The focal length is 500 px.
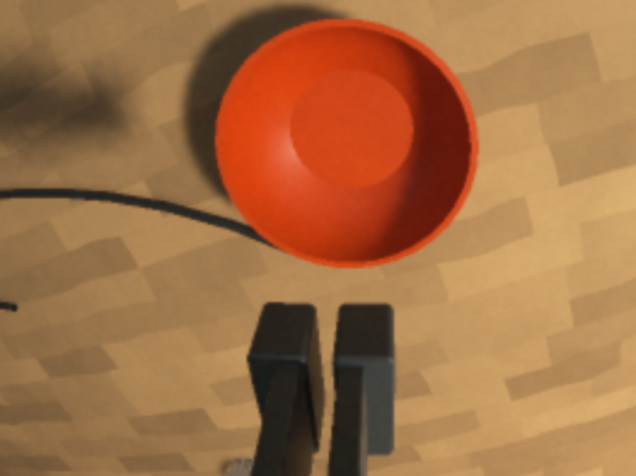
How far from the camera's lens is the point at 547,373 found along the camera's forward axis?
0.287 metres

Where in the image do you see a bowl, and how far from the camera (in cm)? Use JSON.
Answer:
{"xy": [347, 143], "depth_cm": 23.0}

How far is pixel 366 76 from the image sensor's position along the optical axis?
213 mm

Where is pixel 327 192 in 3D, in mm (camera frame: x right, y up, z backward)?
(5, 22, -240)

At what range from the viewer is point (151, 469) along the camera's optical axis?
40.1cm

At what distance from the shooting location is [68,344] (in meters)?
0.335

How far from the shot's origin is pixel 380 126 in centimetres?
22.3

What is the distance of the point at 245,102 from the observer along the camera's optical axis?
207 millimetres

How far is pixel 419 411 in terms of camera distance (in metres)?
0.316

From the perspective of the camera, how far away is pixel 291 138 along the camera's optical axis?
0.232 m
